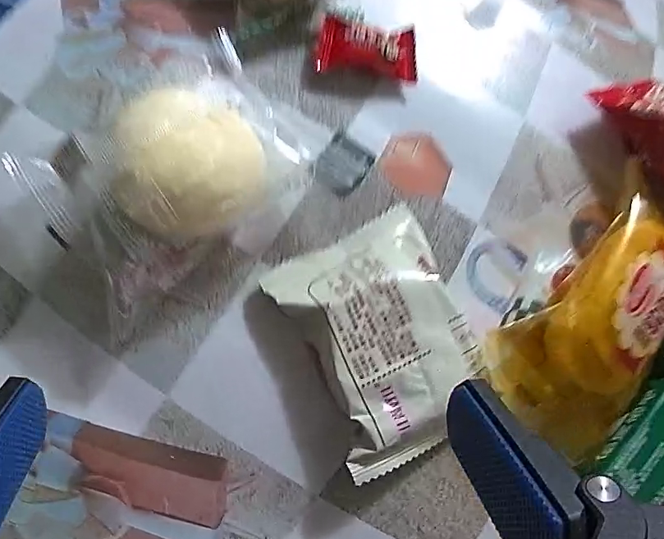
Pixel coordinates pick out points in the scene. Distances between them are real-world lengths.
**Question:** Tell me how far it is between pixel <418, 376> and pixel <156, 215>.
**Answer:** Around 10.1 centimeters.

**Question:** Given pixel <332, 334> and pixel <482, 428>, return the one closer to the camera.
**Answer:** That would be pixel <482, 428>.

**Question:** So how far away from us is pixel <418, 376> in this picture?
**Answer:** Depth: 16.8 centimeters.

**Question:** Which is the closer of the two, pixel <156, 215> or pixel <410, 263>?
**Answer:** Pixel <156, 215>, it seems.

